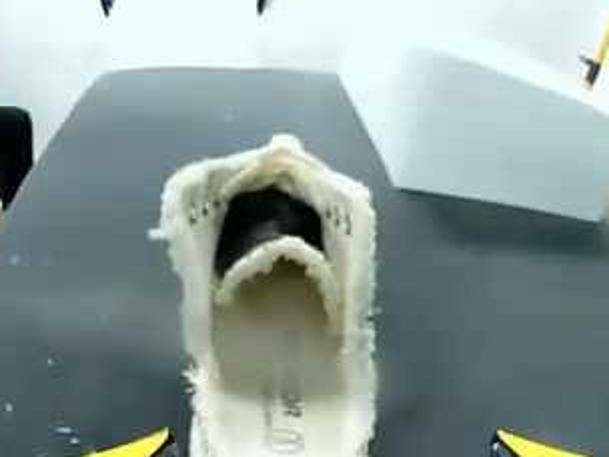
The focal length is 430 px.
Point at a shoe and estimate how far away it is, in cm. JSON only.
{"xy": [279, 347], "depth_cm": 19.3}
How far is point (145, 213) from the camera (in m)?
0.303
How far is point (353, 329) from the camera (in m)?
0.169
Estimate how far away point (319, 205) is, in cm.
21.5
